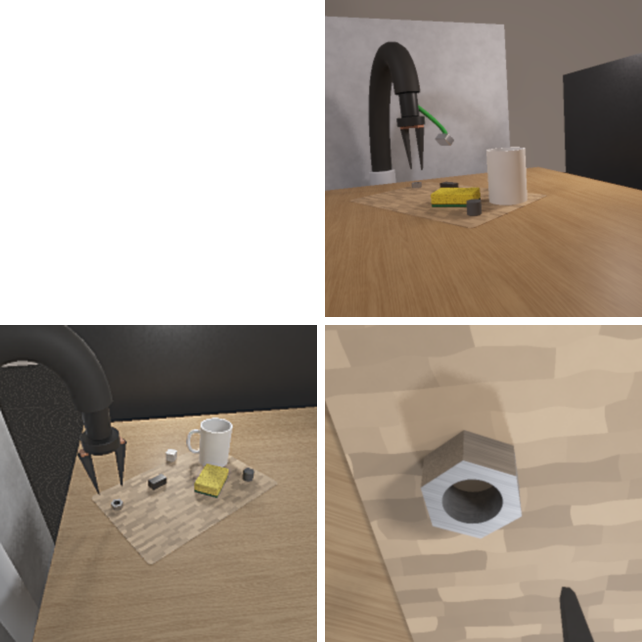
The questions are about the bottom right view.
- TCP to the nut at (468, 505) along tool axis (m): 0.04
